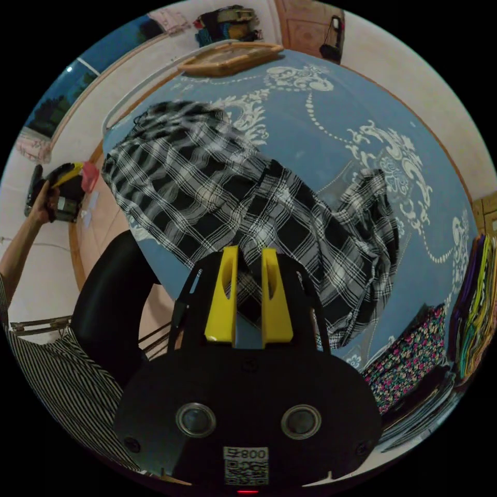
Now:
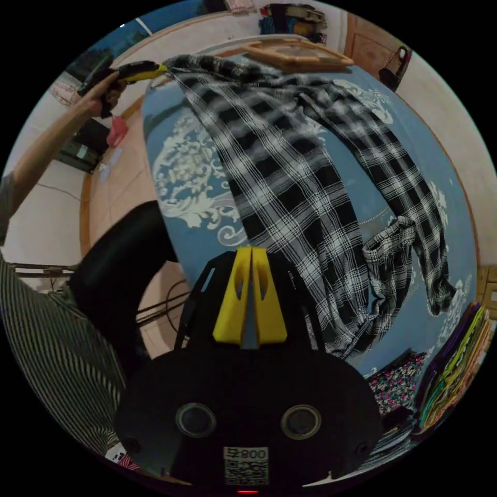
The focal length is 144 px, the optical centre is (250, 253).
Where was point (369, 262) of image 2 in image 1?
[343, 224]
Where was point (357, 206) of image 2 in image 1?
[313, 174]
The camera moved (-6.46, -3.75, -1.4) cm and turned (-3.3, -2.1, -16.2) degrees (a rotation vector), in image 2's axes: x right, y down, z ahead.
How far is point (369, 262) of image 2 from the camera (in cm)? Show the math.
In image 1: (343, 224)
Lens distortion: too large to triangulate
Depth by eye ≈ 26.2 cm
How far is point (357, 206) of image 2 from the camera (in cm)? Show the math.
In image 1: (313, 174)
Lens distortion: too large to triangulate
Depth by eye ≈ 31.0 cm
